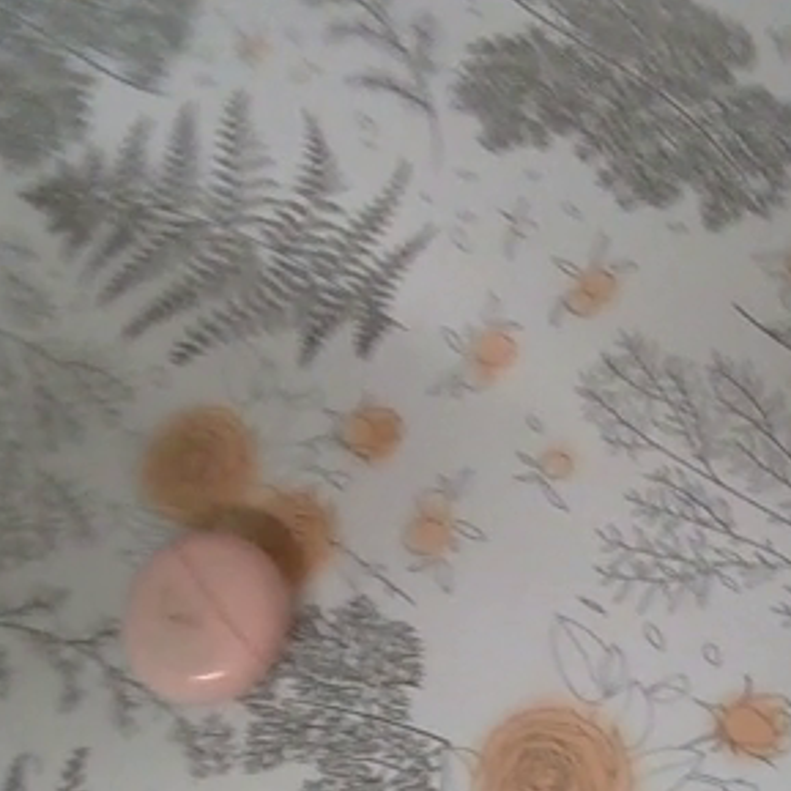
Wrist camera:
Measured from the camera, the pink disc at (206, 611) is 11.6 inches away.
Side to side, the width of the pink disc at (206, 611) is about 1.9 inches.
